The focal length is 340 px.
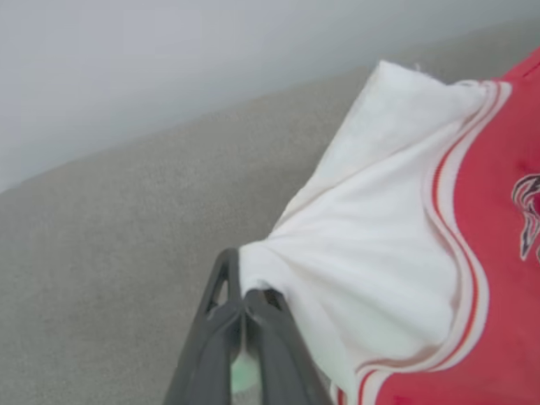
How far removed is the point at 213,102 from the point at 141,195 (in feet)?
0.804

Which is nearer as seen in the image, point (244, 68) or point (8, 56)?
point (8, 56)

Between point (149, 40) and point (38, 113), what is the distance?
17.8 cm

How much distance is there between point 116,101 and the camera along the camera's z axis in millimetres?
466

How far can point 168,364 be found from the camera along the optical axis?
248mm

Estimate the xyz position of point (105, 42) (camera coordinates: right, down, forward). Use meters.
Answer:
(-0.194, -0.188, 0.400)

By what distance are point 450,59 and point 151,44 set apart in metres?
0.347

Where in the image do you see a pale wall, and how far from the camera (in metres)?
(8,56), 0.368 metres

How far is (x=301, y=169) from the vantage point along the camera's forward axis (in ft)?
1.080

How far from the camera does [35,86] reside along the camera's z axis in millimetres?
407

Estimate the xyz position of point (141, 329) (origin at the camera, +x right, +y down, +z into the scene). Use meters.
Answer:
(-0.105, 0.103, 0.264)

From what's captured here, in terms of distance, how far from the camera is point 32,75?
1.297 feet

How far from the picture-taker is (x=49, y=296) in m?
0.288

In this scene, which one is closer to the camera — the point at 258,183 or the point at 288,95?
the point at 258,183

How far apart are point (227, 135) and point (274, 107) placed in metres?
0.062

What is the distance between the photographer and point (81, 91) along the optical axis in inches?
17.11

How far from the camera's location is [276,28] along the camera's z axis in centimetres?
47.3

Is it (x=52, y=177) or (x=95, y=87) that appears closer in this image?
(x=52, y=177)
